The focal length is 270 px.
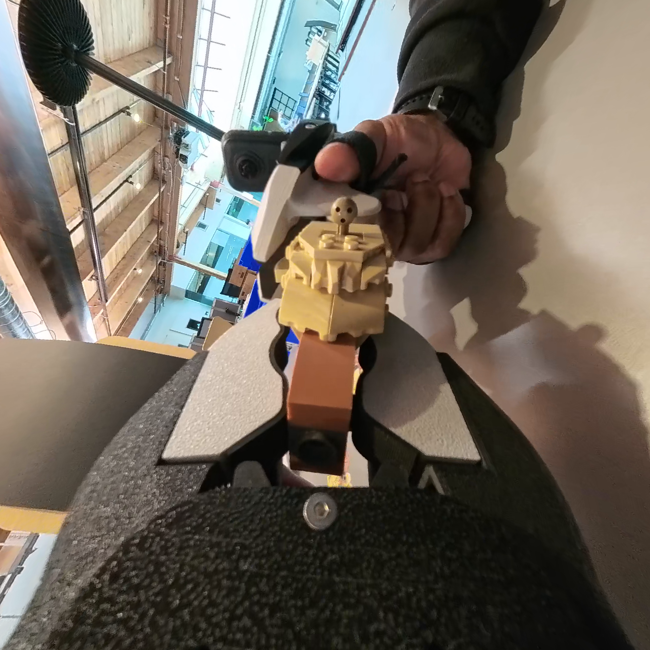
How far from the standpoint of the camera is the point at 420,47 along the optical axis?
20.0cm

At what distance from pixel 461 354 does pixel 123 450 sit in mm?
176

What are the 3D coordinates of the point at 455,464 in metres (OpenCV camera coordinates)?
(0.029, 0.031, 0.061)

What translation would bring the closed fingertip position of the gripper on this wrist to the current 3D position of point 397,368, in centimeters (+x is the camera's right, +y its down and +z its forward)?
(2.4, 2.4, -5.7)

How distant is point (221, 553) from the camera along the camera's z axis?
1.72 inches

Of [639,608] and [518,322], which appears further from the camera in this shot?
[518,322]

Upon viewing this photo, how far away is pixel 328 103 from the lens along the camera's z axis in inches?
180.25

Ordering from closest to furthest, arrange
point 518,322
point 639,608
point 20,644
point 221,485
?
1. point 20,644
2. point 221,485
3. point 639,608
4. point 518,322

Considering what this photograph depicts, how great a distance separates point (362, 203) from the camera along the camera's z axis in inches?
5.59

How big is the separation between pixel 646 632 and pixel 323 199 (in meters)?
0.195

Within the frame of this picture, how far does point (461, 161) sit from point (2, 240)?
12.126 feet

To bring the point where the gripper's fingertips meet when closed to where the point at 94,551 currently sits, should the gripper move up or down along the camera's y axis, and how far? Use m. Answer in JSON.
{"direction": "down", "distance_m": 0.050}

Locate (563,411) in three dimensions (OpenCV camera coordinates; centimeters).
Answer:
(10.4, 3.7, 11.9)

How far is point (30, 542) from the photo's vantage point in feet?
13.353

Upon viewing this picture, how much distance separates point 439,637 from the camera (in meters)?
0.037

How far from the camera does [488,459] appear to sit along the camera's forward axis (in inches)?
2.42

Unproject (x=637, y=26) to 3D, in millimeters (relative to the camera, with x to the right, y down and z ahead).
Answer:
(165, -157, 144)

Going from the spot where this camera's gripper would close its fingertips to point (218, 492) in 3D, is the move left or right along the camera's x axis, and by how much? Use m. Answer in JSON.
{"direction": "left", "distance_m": 0.019}

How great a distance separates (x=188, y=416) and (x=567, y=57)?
297mm

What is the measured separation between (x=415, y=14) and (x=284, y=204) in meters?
0.213

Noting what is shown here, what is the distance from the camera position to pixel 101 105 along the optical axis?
12.155ft

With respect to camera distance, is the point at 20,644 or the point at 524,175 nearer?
the point at 20,644

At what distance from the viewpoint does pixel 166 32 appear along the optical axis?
4.181m

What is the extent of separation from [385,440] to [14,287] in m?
4.150

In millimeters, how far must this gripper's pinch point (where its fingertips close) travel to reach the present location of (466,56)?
203

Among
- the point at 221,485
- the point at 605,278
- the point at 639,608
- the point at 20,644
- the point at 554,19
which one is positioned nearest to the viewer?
the point at 20,644

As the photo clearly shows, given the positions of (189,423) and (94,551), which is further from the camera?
(189,423)
